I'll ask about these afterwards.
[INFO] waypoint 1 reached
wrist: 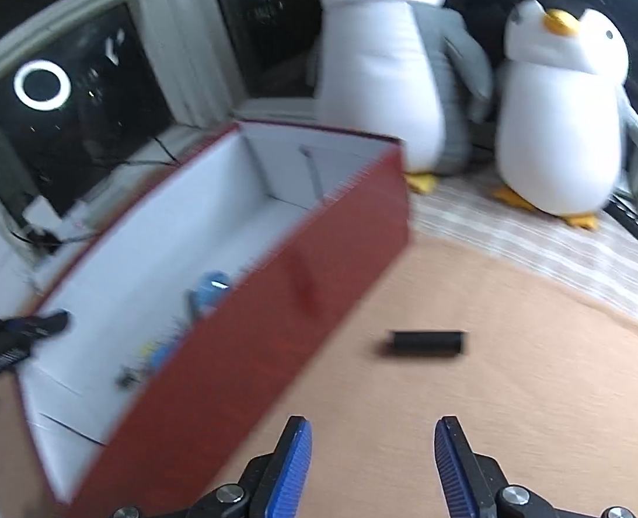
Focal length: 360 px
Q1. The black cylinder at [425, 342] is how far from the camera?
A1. 226 millimeters

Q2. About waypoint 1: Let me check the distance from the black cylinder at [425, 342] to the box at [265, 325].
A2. 105 millimeters

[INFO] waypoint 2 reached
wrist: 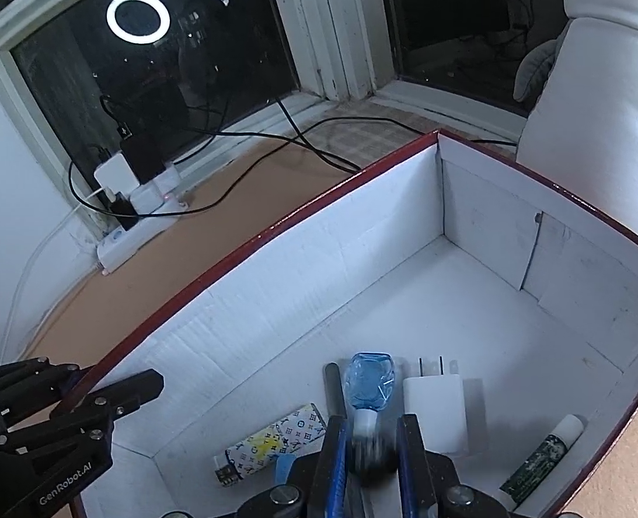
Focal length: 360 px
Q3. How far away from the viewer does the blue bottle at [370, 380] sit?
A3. 212 millimeters

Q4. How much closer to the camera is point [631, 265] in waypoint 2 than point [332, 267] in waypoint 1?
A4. 93 millimeters

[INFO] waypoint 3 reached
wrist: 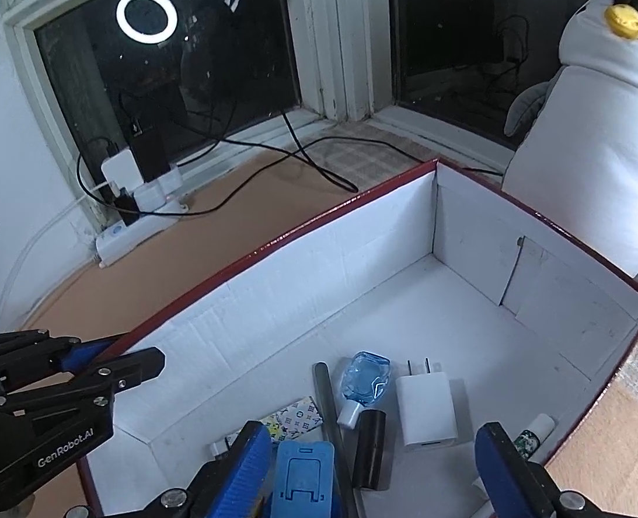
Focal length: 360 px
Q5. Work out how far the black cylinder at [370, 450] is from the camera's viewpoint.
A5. 199 millimeters

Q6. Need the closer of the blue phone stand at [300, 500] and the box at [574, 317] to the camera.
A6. the blue phone stand

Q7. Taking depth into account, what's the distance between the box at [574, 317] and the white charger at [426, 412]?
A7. 129 millimeters

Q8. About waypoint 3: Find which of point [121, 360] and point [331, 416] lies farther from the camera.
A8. point [331, 416]

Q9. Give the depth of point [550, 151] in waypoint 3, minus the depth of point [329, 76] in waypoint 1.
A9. -99 millimeters

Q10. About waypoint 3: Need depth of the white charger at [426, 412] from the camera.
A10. 201 millimeters

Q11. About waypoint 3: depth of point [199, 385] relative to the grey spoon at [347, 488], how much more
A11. 58 millimeters

